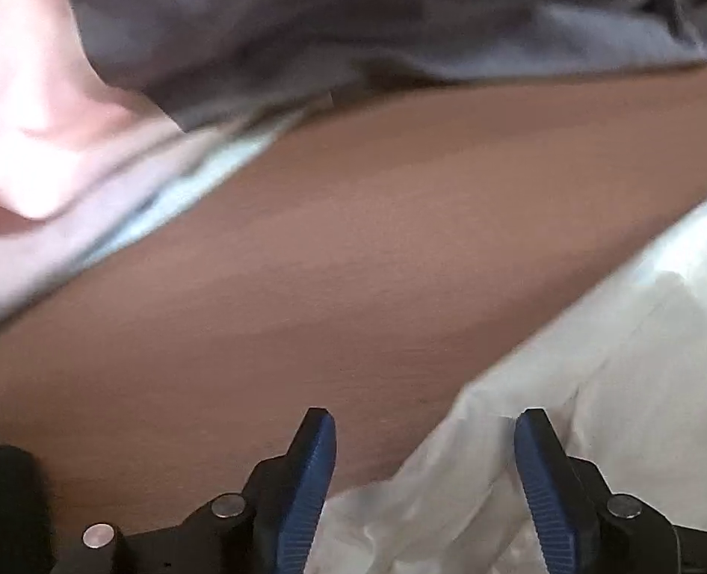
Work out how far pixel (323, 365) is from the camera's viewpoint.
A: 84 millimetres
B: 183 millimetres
B
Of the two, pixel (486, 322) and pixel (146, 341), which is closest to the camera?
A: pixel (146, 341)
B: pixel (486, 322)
B
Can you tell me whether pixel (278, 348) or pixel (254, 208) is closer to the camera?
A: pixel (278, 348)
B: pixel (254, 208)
A
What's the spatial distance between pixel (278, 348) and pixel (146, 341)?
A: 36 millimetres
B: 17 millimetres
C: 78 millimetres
C
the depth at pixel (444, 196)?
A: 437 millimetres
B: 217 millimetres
B
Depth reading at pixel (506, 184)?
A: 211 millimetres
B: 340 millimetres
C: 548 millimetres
A
